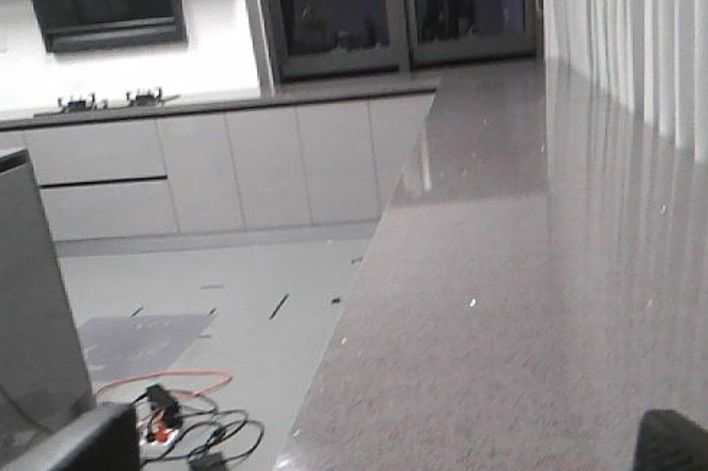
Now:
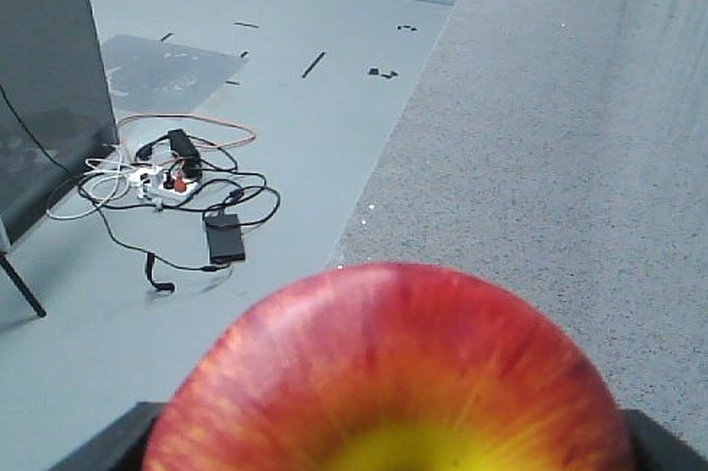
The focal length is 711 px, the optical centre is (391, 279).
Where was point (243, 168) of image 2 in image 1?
[223, 407]
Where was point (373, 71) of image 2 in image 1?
[335, 300]
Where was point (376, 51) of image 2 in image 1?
[335, 284]
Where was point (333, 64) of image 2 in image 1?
[296, 302]
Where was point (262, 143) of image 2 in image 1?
[239, 382]
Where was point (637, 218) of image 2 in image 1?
[589, 305]
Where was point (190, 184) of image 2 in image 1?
[171, 433]
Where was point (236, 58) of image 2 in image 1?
[206, 315]
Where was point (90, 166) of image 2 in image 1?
hidden
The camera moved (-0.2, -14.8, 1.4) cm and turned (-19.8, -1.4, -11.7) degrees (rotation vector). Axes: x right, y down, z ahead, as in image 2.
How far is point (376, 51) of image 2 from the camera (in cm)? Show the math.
In image 1: (335, 284)
Lens distortion: small
With the camera's turn undone = (335, 284) rotated by (19.8, 1.4, 11.7) degrees = (376, 20)
Parallax in y = 20 - 51 = -31 px
Pixels from centre = 20 - 279 = -259 px
Depth = (focal length * move down - pixels from centre * move ahead) / parallax = (711 * (-14.8) - (-259) * 1.4) / (-31) = (-10522.8 - (-362.6)) / (-31) = -10160.2 / (-31) = 327.7 cm
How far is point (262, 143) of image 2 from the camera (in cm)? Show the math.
In image 1: (239, 382)
Lens distortion: small
With the camera's turn undone = (239, 382) rotated by (19.8, 1.4, 11.7) degrees = (262, 103)
Parallax in y = 103 - 143 = -40 px
Pixels from centre = 103 - 279 = -176 px
Depth = (focal length * move down - pixels from centre * move ahead) / parallax = (711 * (-14.8) - (-176) * 1.4) / (-40) = (-10522.8 - (-246.4)) / (-40) = -10276.4 / (-40) = 256.9 cm
